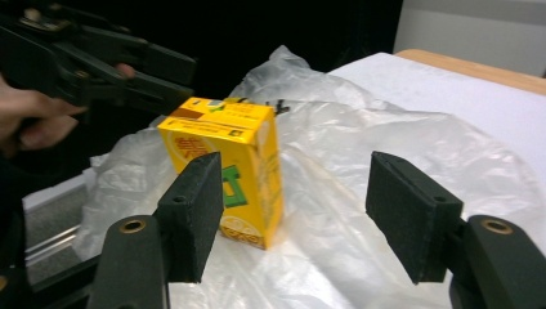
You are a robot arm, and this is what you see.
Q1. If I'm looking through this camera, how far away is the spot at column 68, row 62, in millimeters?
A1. I'd say 163 mm.

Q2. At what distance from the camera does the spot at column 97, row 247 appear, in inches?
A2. About 8.8 in.

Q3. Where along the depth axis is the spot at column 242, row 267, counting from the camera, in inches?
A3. 8.2 in, roughly.

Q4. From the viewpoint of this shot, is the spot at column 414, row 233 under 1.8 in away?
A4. no

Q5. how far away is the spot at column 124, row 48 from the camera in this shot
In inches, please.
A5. Somewhere near 8.8 in.

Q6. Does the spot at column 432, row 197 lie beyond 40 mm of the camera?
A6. yes

